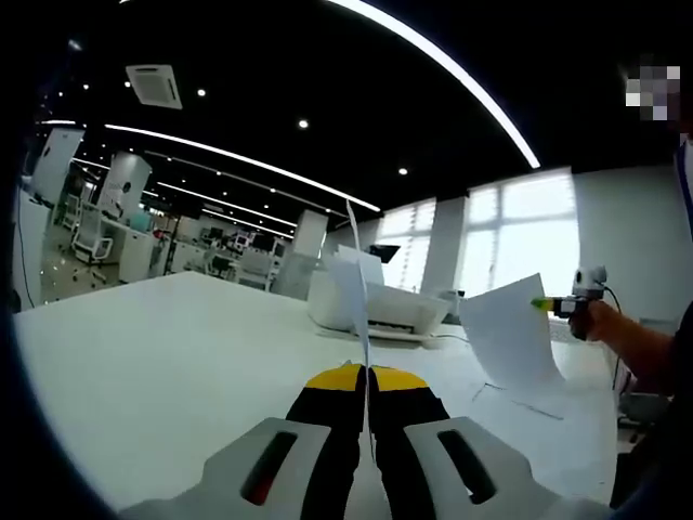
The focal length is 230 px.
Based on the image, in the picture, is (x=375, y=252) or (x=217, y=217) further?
(x=217, y=217)

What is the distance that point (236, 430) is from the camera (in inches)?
4.28

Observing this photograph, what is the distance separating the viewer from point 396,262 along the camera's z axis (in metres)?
4.314

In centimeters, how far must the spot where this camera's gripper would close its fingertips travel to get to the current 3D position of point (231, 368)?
17.6

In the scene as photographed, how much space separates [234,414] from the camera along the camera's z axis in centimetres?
12.7

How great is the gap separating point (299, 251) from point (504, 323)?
229.86 inches

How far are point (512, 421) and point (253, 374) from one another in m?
0.312

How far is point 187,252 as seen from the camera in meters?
4.063

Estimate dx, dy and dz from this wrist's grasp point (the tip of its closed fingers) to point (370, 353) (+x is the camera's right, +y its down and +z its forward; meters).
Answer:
(0.021, 0.140, 0.308)

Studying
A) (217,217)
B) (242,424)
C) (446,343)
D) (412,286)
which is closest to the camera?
(242,424)

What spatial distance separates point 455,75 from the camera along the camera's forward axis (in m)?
1.237

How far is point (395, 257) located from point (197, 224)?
534.8cm

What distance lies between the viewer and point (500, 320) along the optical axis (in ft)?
1.188

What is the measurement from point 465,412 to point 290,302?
79.6 centimetres

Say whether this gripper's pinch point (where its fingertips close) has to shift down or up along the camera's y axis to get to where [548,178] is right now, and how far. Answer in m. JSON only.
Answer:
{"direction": "up", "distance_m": 1.071}

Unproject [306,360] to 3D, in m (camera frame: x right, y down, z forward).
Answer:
(-0.082, 0.150, 0.309)

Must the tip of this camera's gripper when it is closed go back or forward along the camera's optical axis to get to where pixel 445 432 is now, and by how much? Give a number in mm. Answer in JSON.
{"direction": "back", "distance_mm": 73}

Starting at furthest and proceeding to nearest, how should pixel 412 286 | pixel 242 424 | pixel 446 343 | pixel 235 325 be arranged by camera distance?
pixel 412 286
pixel 446 343
pixel 235 325
pixel 242 424

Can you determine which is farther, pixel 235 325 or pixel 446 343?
pixel 446 343

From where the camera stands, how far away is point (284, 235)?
6.422m

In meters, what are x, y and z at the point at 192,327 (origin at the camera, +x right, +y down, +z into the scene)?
(-0.256, 0.103, 0.262)

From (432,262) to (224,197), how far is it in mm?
5857

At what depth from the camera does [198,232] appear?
198.97 inches

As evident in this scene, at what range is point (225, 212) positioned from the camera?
5736 mm

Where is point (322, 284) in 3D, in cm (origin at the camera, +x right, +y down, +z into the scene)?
(-11.0, 6.9, 62.2)

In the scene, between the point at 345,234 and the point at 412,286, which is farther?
the point at 345,234

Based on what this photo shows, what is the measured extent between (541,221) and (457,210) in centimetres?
141.4
